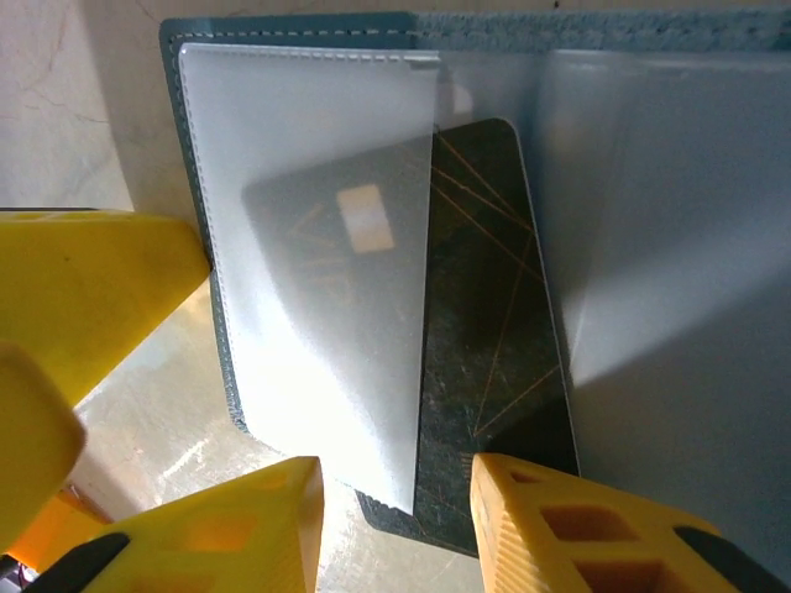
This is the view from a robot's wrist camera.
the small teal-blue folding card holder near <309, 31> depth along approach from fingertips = 1 inch.
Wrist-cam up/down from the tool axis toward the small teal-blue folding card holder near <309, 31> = Up.
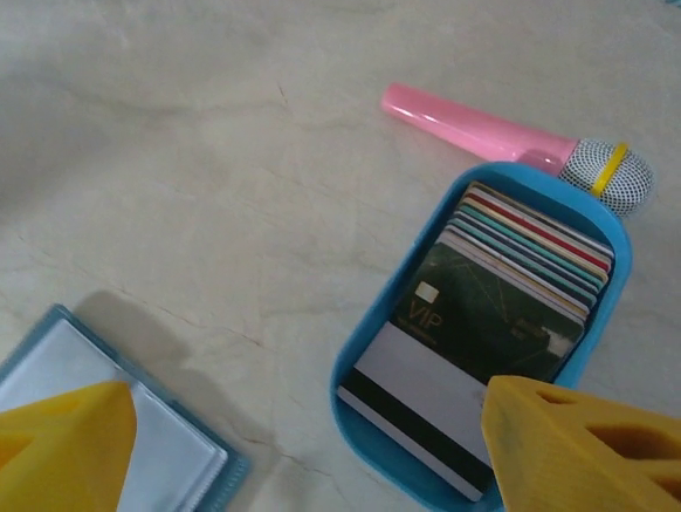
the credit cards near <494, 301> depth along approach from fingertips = 5 inches.
